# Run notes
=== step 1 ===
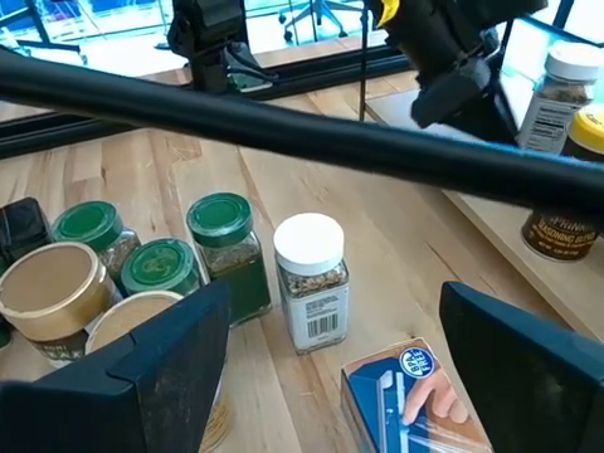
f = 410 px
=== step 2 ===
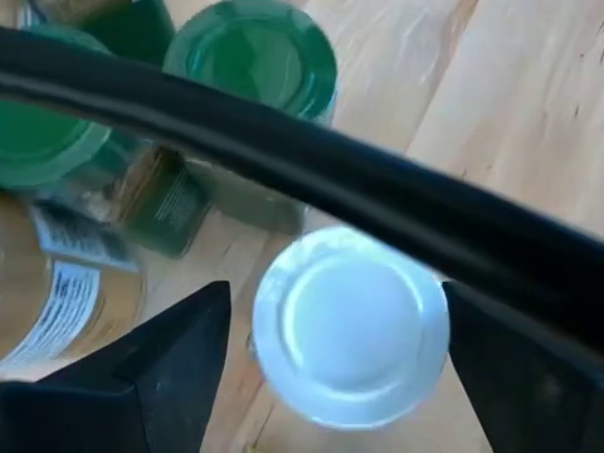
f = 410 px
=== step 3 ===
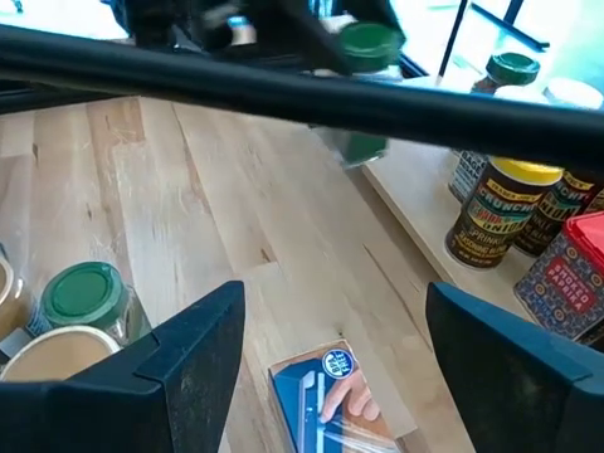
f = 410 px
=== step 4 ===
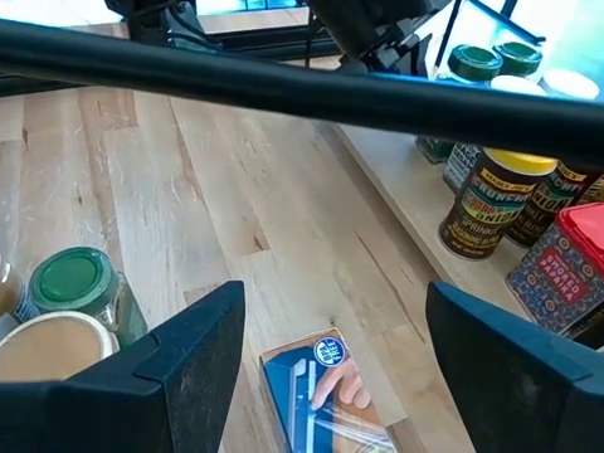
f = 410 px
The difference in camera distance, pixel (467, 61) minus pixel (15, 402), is thirteen inches.
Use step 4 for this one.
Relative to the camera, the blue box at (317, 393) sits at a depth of ten inches.
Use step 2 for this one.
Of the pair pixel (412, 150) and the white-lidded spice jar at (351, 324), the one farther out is pixel (412, 150).
